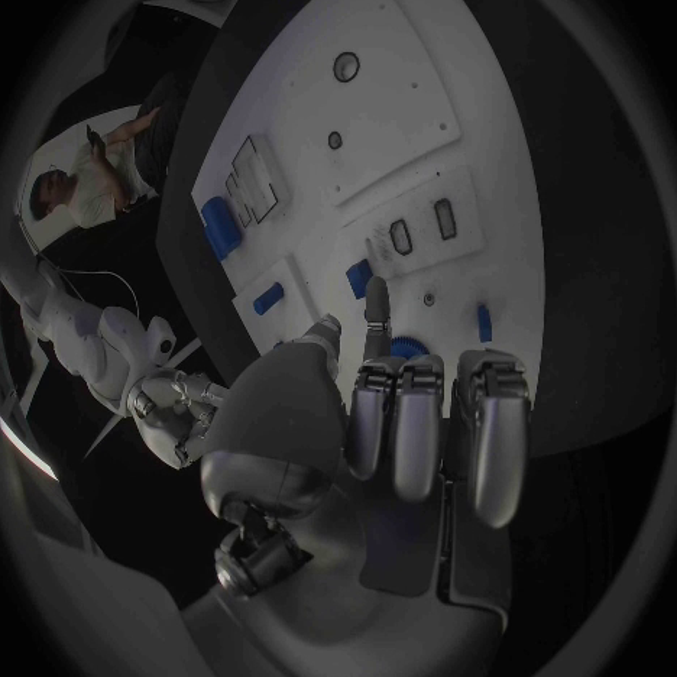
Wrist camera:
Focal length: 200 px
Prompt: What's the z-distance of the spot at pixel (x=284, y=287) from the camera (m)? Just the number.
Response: 0.227

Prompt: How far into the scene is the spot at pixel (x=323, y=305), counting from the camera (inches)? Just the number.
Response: 9.1

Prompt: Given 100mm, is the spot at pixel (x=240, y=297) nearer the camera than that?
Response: no

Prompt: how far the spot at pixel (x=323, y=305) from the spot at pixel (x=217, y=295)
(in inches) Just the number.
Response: 10.5

